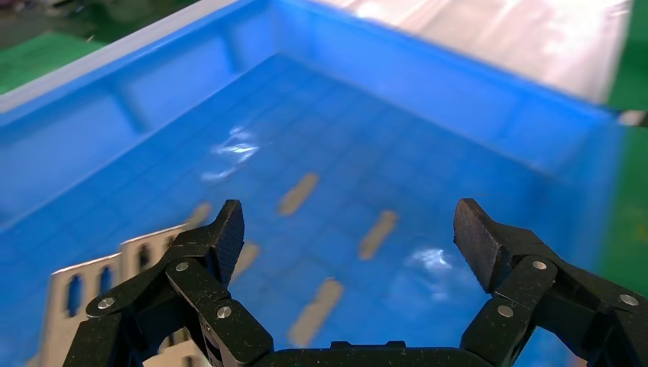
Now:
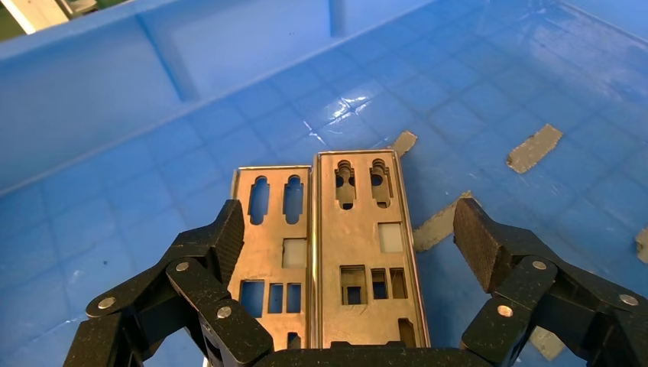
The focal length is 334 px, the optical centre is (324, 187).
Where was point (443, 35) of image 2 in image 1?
[235, 114]
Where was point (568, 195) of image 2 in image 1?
[321, 224]
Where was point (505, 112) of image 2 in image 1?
[279, 169]
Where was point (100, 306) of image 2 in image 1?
on the gripper
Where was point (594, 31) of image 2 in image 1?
[343, 93]
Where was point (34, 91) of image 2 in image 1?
out of view
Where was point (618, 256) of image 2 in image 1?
[349, 260]
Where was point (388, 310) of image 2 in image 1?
[179, 352]
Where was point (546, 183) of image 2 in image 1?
[306, 218]
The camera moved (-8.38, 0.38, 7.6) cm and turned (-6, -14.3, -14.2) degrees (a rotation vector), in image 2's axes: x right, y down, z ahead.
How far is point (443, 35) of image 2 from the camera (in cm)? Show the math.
In image 1: (235, 114)
Lens distortion: small
Corrected for the turn = (235, 114) rotated by (6, 14.3, 14.2) degrees = (343, 69)
Disparity in x = 343 − 443 = -100 px
Pixels from centre = 343 − 324 = 19 px
Depth = (focal length × move right − pixels from centre × move ahead) ÷ disparity = (334 × (-8.38) − 19 × 7.6) ÷ (-100) = (-2798.92 − 144.4) ÷ (-100) = -2943.32 ÷ (-100) = 29.4 cm
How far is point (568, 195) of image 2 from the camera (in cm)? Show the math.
In image 1: (321, 224)
Lens distortion: small
Corrected for the turn = (321, 224) rotated by (6, 14.3, 14.2) degrees = (400, 198)
Disparity in x = 400 − 568 = -168 px
Pixels from centre = 400 − 324 = 76 px
Depth = (focal length × move right − pixels from centre × move ahead) ÷ disparity = (334 × (-8.38) − 76 × 7.6) ÷ (-168) = (-2798.92 − 577.6) ÷ (-168) = -3376.52 ÷ (-168) = 20.1 cm
